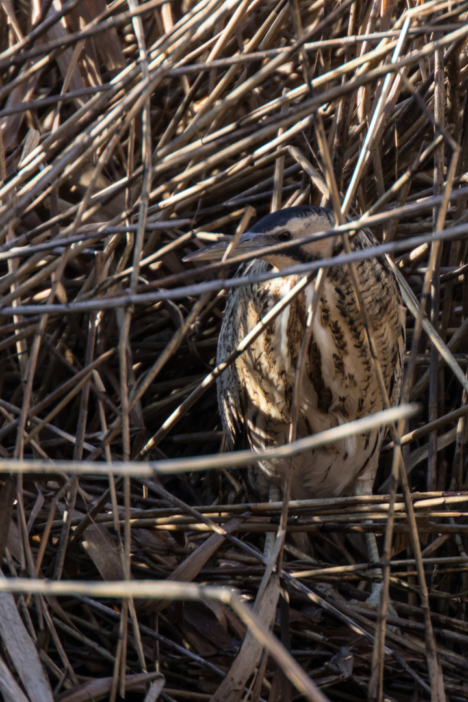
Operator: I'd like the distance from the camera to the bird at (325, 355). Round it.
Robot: 38 inches
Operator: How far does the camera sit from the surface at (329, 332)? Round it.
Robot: 38 inches
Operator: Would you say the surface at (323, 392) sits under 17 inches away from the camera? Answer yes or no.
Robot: no
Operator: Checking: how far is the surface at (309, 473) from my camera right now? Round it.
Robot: 42 inches
